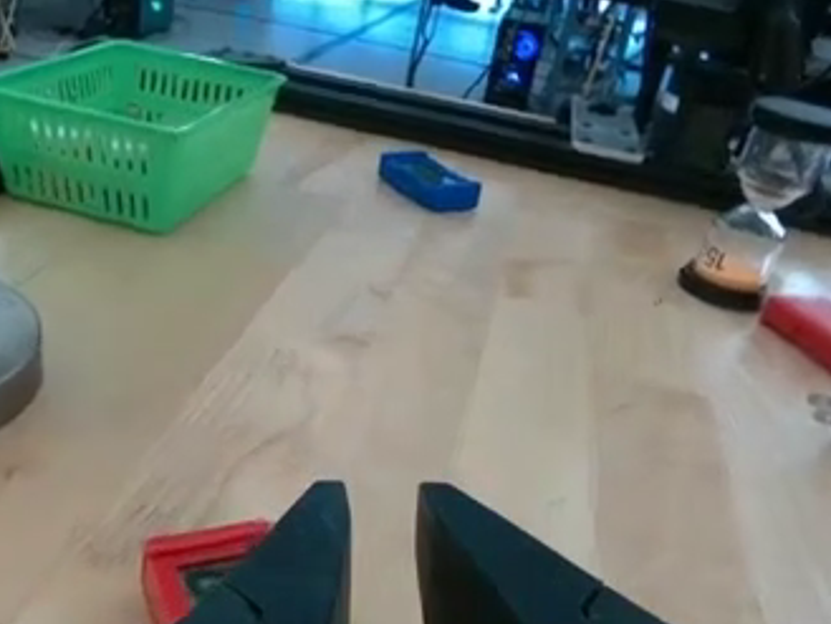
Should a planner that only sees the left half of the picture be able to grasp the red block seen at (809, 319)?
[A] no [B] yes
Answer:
[A]
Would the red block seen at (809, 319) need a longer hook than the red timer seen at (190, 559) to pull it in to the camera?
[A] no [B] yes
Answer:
[B]
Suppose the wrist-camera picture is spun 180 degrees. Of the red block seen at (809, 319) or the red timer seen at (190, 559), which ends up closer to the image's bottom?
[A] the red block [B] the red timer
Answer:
[A]
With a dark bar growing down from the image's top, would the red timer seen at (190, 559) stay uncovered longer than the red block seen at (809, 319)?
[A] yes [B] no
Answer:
[A]
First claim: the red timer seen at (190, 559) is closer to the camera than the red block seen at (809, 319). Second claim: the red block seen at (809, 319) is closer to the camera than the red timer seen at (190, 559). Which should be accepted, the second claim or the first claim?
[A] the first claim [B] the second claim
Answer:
[A]
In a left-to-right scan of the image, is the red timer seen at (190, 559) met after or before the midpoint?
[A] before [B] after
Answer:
[A]
